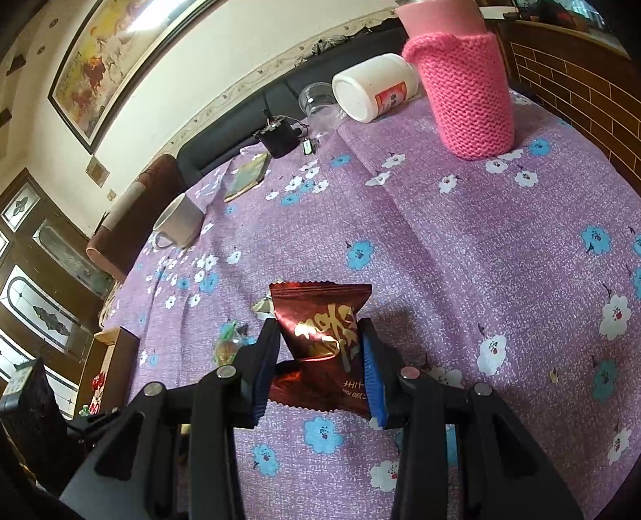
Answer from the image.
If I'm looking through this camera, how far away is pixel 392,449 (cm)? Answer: About 9.3 cm from the camera.
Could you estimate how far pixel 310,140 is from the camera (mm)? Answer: Somewhere near 367 mm.
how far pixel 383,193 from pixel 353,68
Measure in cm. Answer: 21.7 cm or so.
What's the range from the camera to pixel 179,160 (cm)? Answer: The camera is 143.9 cm from pixel 179,160.
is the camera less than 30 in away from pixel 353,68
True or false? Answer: true
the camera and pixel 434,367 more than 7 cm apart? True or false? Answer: true
